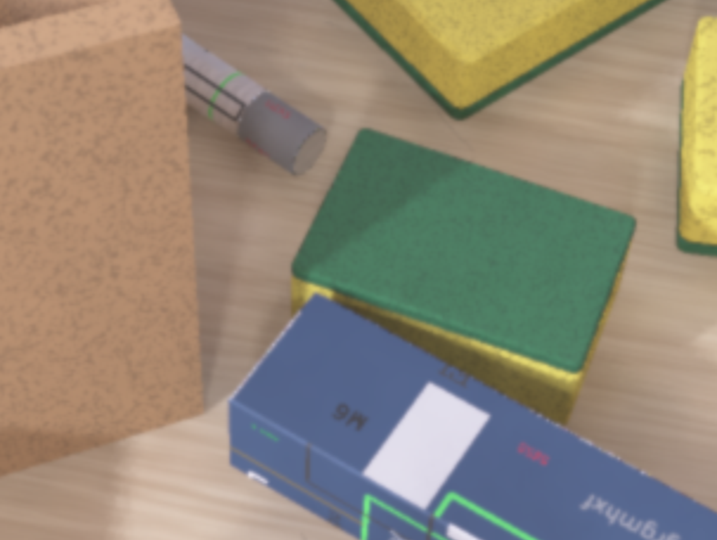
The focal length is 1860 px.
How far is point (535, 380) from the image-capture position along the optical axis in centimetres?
54.3

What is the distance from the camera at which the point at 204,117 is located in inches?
24.57

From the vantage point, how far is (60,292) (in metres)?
0.48

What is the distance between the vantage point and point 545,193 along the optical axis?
56.5 centimetres

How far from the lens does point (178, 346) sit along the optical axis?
1.718ft

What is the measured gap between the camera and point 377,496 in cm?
50.8

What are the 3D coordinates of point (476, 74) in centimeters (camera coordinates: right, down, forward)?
(3.9, -6.4, 61.0)

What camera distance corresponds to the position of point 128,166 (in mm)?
452

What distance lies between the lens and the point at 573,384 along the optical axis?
539 millimetres

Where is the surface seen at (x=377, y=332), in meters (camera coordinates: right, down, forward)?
(0.005, 0.018, 0.532)

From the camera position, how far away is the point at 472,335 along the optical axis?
0.54m
